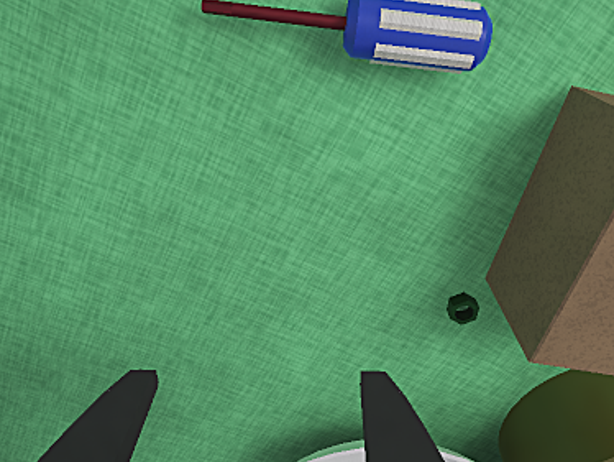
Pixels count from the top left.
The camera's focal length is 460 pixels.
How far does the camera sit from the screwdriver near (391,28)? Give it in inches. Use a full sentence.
The screwdriver near (391,28) sits 5.6 in from the camera.
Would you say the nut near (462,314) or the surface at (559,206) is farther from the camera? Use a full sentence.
In terms of distance to the camera, between the nut near (462,314) and the surface at (559,206) the larger belongs to the nut near (462,314).
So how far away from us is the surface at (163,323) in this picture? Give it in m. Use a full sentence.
From the lens, the surface at (163,323) is about 0.236 m away.
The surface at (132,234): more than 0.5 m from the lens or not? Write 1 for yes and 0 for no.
0
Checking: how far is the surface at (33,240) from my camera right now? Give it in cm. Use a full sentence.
The distance between the lens and the surface at (33,240) is 21.3 cm.
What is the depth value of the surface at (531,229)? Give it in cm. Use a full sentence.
Along the camera's viewing axis, the surface at (531,229) is 18.3 cm out.
